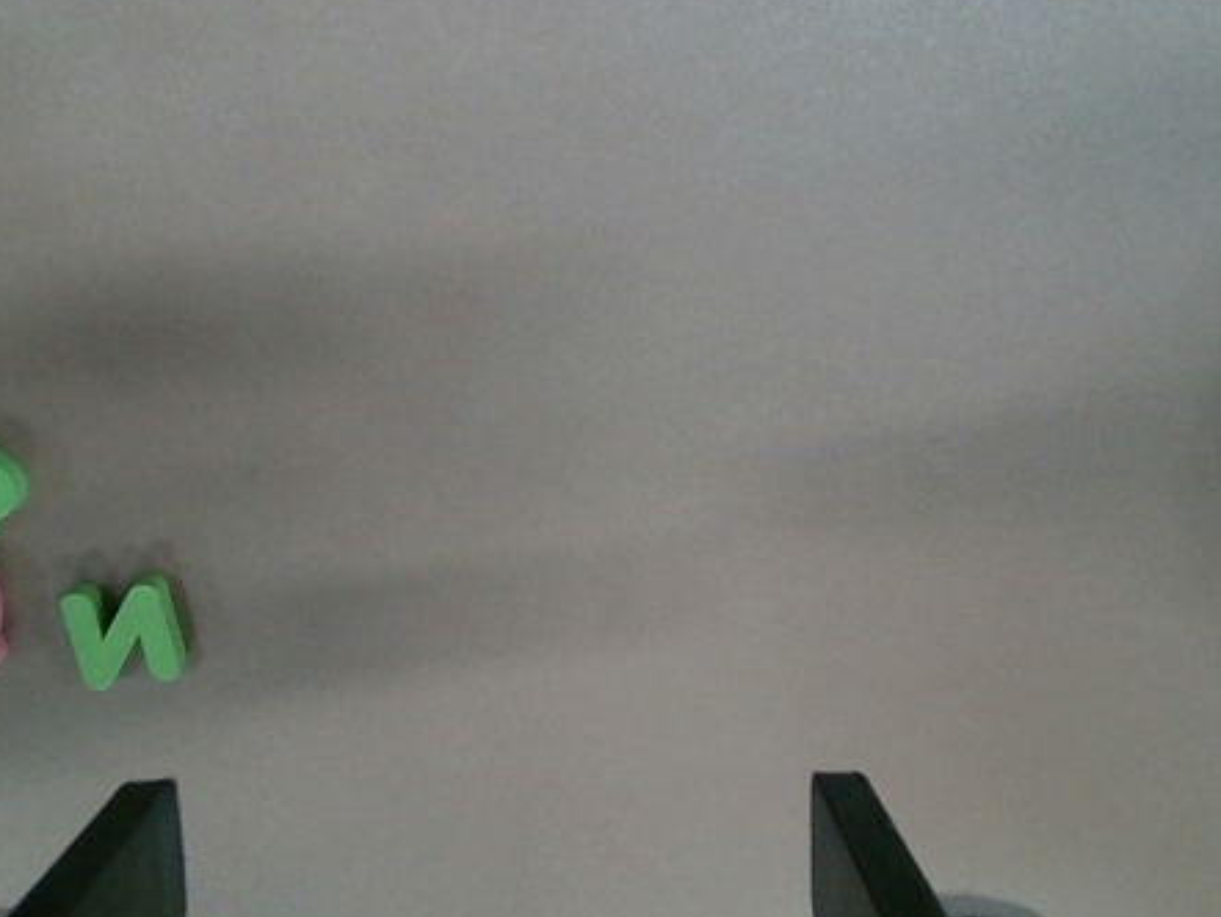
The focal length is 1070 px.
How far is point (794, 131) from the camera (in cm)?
28.2
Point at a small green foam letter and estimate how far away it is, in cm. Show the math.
Position in the image: (147, 622)
Edge pixels: (71, 641), (178, 624)
Size in the image = √((178 - 71)² + (641 - 624)²) = 108 px
True size ≈ 3.2 cm
Distance from the camera = focal length · true size / size in the image = 1070 · 3.2 / 108 = 31.7 cm
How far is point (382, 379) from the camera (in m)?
0.300
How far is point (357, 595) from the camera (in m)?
0.318
